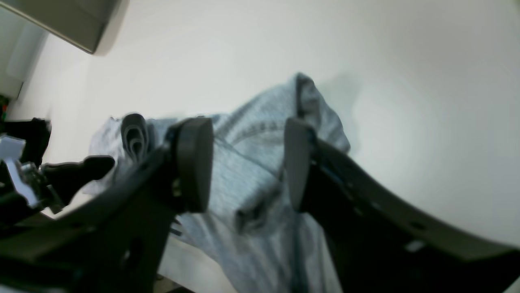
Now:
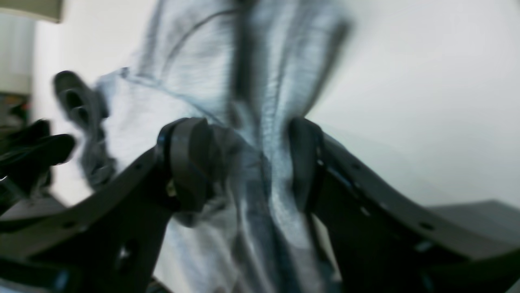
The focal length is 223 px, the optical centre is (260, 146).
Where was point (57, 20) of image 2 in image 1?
[92, 52]
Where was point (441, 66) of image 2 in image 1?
[387, 170]
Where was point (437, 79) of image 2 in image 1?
[386, 175]
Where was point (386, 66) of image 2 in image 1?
[366, 164]
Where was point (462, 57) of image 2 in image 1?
[395, 168]
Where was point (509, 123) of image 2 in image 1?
[410, 198]
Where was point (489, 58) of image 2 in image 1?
[404, 171]
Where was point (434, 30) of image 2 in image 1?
[386, 155]
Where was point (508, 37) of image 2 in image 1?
[411, 165]
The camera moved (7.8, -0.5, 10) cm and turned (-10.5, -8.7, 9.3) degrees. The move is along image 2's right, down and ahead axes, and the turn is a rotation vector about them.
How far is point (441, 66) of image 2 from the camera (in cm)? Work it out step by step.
Same point in image 1: (387, 170)
Lens distortion: small
Corrected for the turn = (387, 170) rotated by (10.5, 8.7, -9.3) degrees = (436, 103)
Shift in y = 103 - 66 = 37 px
Pixels from centre = 103 - 146 = -43 px
Depth = (focal length * move down - pixels from centre * move ahead) / shift = (223 * (-0.5) - (-43) * 10) / 37 = (-111.5 - (-430)) / 37 = 318.5 / 37 = 8.6 cm
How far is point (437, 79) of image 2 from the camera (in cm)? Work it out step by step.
Same point in image 1: (386, 175)
Lens distortion: small
Corrected for the turn = (386, 175) rotated by (10.5, 8.7, -9.3) degrees = (435, 109)
Shift in y = 109 - 79 = 30 px
Pixels from centre = 109 - 146 = -37 px
Depth = (focal length * move down - pixels from centre * move ahead) / shift = (223 * (-0.5) - (-37) * 10) / 30 = (-111.5 - (-370)) / 30 = 258.5 / 30 = 8.6 cm
